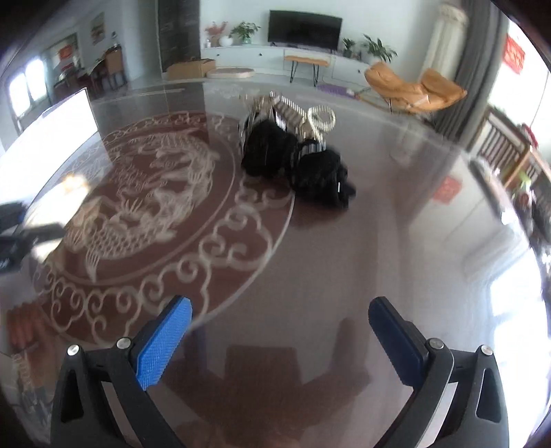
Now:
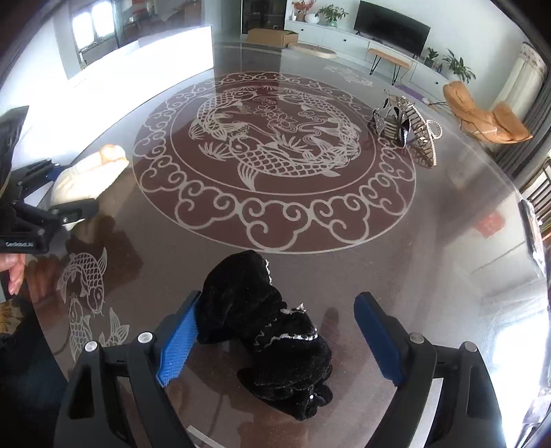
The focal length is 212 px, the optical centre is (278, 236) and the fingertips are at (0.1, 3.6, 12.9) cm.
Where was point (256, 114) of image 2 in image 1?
[111, 181]
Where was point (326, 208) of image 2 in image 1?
[157, 285]
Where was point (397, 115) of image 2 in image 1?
[273, 117]
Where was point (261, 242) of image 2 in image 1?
[104, 338]
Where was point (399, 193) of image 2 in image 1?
[261, 229]
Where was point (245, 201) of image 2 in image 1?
[89, 296]
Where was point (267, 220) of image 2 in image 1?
[105, 313]
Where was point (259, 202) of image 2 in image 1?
[98, 294]
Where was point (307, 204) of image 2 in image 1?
[138, 285]
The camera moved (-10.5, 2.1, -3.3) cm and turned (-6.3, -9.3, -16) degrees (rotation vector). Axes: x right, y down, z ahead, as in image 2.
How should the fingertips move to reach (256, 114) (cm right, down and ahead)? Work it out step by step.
In image 1: (111, 181)
Lens distortion: too large to triangulate
Estimated depth ≈ 22.7 cm
Right of the camera ≈ -2.7 cm
Down from the camera ≈ -14.9 cm
From the fingertips = (right, down, depth) - fingertips = (-2.7, -14.9, 22.7) - (0.1, 3.6, 12.9) = (-2.8, -18.5, 9.8) cm
Would the fingertips close on that exact spot? no
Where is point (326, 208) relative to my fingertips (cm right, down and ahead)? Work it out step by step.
In image 1: (157, 285)
Lens distortion: too large to triangulate
Estimated depth ≈ 17.0 cm
Right of the camera ≈ 4.0 cm
Down from the camera ≈ -2.3 cm
From the fingertips = (right, down, depth) - fingertips = (4.0, -2.3, 17.0) - (0.1, 3.6, 12.9) = (3.9, -5.9, 4.1) cm
Would the fingertips close on that exact spot? no
